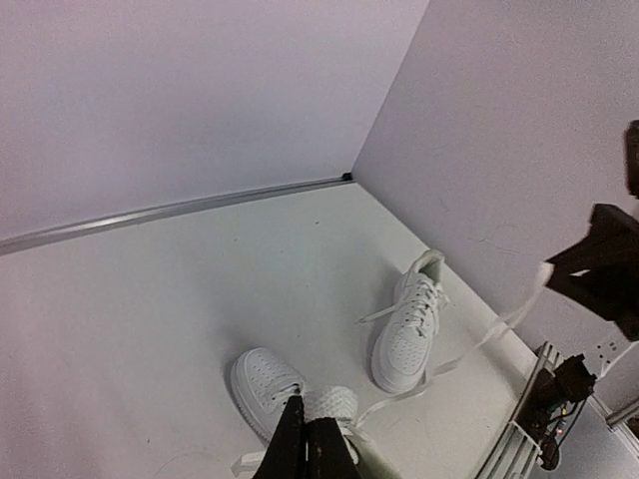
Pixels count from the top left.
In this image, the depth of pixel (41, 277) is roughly 0.419 m.
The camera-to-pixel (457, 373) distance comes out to 0.565 m.
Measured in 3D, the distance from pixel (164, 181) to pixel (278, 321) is 0.360 m.
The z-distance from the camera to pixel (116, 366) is 0.379 m.
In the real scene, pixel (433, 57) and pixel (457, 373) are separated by 0.757 m, point to point.
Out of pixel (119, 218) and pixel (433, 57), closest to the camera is pixel (119, 218).
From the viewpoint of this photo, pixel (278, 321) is 0.535 m away.
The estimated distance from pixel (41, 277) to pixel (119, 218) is 0.198 m.
